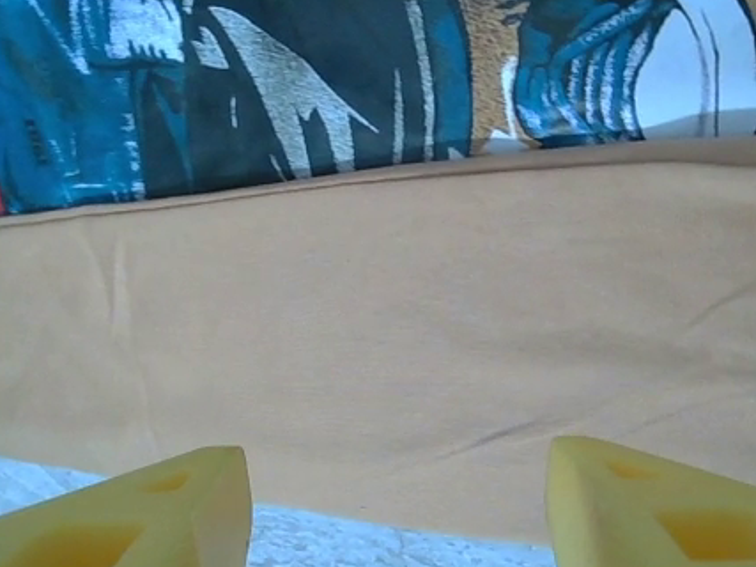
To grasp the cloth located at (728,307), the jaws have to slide right.
